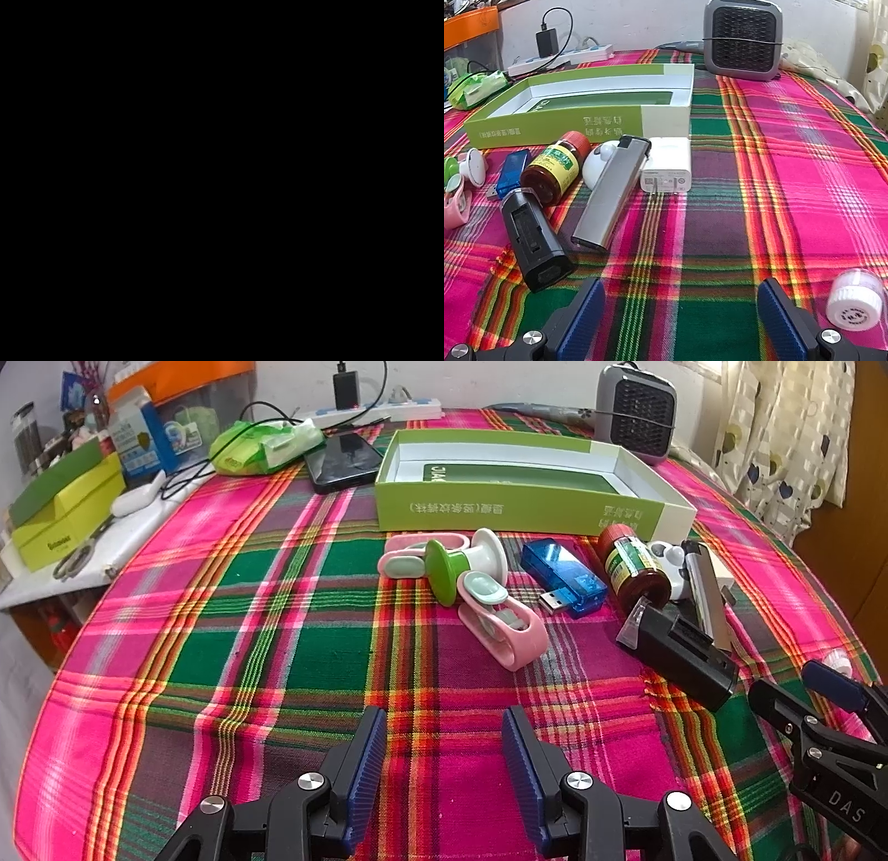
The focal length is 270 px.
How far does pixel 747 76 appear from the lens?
380 mm

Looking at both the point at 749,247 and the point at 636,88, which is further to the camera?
the point at 636,88

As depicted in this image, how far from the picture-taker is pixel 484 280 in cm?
12.2

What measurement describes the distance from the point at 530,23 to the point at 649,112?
2.189ft

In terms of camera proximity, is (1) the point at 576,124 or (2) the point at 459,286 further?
(1) the point at 576,124

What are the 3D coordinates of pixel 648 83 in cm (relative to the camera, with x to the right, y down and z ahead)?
(-2.4, -12.6, 33.3)

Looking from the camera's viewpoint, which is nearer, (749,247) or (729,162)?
(749,247)

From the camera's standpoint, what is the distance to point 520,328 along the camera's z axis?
0.335 feet

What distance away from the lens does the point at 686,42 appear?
561 mm

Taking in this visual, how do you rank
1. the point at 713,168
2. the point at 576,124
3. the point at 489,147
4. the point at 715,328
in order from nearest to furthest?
the point at 715,328 < the point at 713,168 < the point at 576,124 < the point at 489,147

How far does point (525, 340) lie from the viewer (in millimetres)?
64

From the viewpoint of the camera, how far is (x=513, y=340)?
3.81 inches

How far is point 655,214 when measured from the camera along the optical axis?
0.16m

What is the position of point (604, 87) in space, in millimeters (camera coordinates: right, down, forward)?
(-83, -125, 342)

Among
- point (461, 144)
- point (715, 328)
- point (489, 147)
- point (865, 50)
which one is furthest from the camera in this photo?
point (865, 50)

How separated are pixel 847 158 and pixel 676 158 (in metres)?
0.16

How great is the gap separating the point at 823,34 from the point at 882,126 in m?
0.27

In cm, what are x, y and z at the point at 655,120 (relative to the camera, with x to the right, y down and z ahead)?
(-0.9, -4.8, 21.3)

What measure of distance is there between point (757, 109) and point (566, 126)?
0.20 metres

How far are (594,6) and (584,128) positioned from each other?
54.4 cm

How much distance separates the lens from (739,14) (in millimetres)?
328

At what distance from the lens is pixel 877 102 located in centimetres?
43.7
